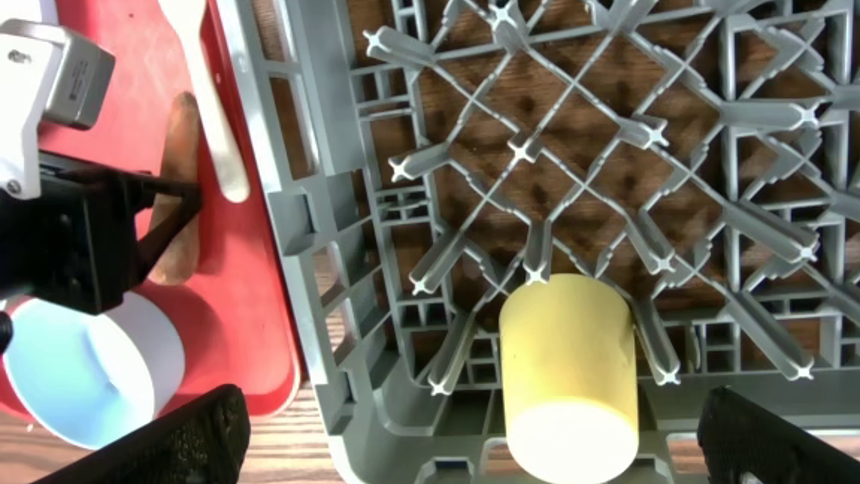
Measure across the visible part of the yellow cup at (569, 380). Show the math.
Actual size ~ 6.0 cm
Edges: (504, 384), (635, 377)
Size in pixels = sqrt((635 - 504)**2 + (384 - 377)**2) = 131 px
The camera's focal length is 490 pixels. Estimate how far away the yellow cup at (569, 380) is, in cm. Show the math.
Distance from the camera = focal length * actual size / size in pixels = 490 * 6.0 / 131 = 22.4 cm
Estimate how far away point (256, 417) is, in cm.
35.4
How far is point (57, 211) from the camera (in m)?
0.213
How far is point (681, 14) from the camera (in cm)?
23.7
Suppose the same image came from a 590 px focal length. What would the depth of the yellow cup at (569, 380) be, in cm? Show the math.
Distance from the camera = focal length * actual size / size in pixels = 590 * 6.0 / 131 = 27.0 cm
